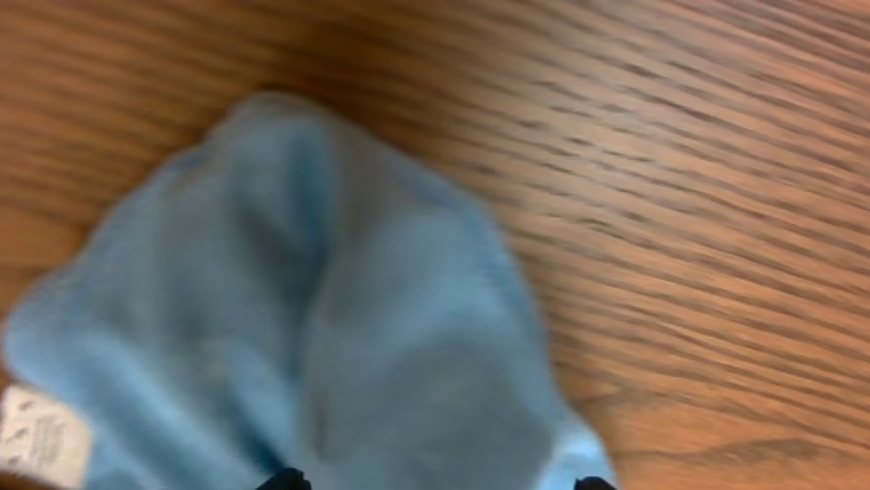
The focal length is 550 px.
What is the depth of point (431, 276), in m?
0.120
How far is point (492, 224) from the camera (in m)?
0.123
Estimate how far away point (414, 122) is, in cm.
11.6
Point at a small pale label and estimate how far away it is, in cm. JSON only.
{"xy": [42, 445], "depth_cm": 14.2}
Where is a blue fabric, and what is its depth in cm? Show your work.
Location: (285, 320)
Endpoints: (4, 350), (546, 350)
Span in pixels = 546 - 4 = 542 px
True span: about 12.4 cm
Depth = focal length * true span / span in pixels = 550 * 12.4 / 542 = 12.6 cm
